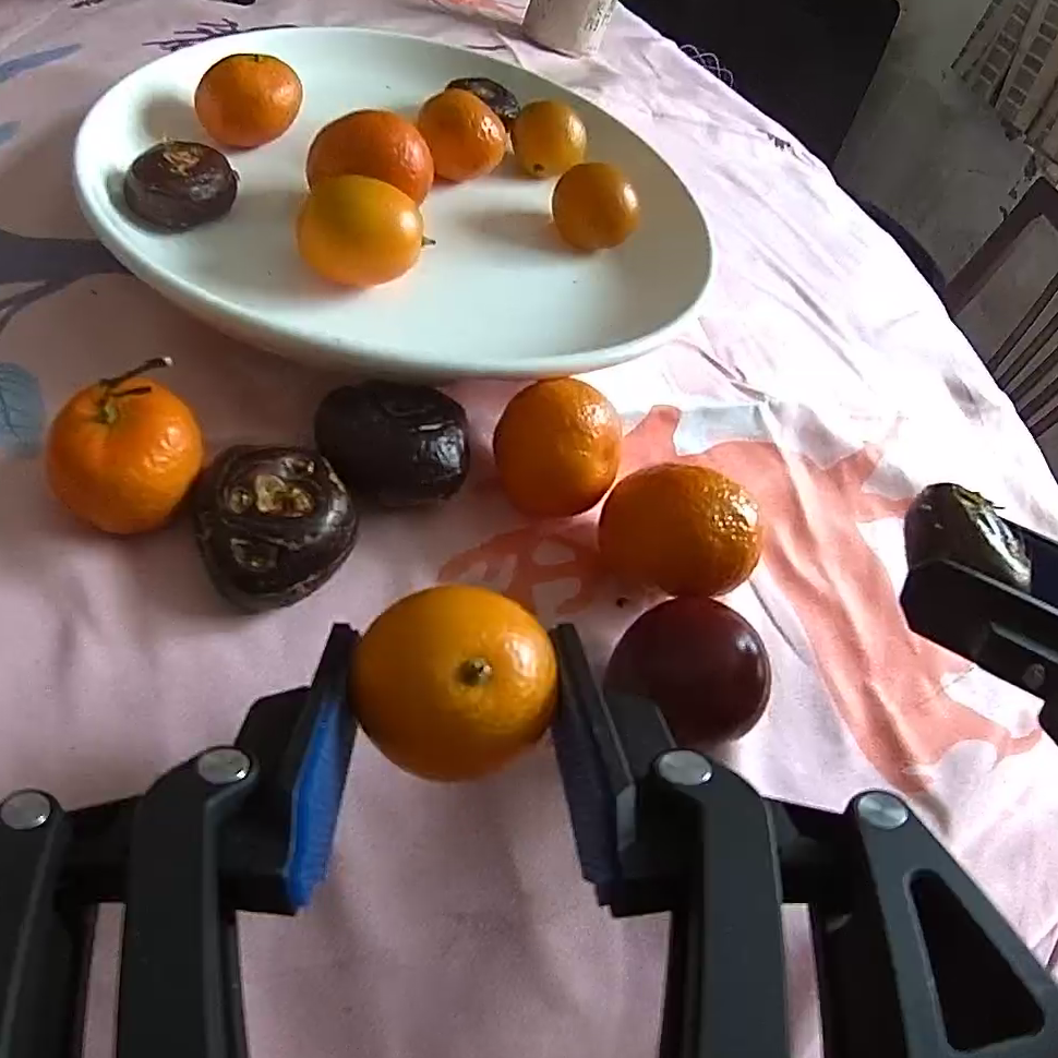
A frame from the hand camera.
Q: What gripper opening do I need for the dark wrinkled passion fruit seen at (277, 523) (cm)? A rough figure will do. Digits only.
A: 4
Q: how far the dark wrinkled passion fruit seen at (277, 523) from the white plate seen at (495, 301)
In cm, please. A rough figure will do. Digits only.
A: 12
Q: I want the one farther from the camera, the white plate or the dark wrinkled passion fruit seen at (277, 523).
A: white plate
